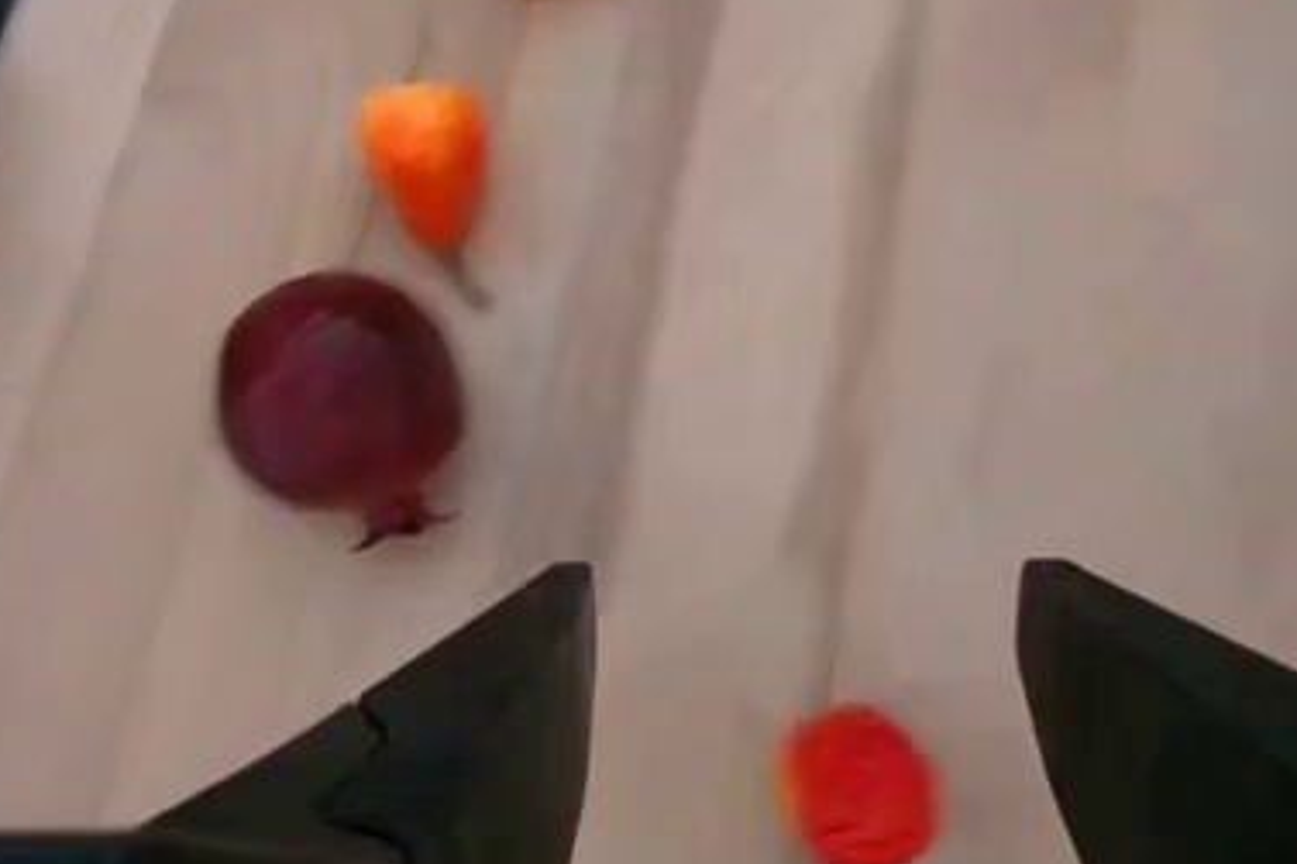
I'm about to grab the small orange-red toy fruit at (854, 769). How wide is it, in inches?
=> 1.0 in.
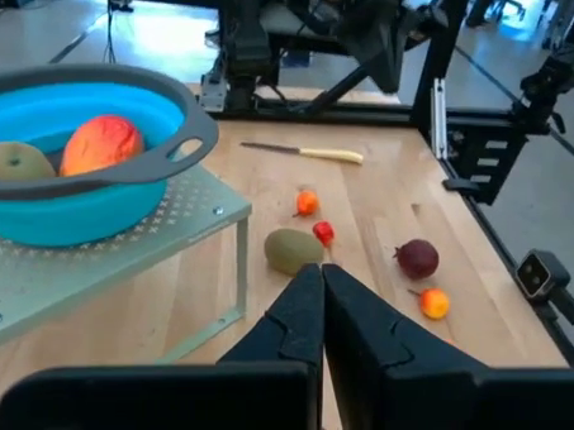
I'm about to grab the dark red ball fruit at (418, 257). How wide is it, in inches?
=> 1.8 in.
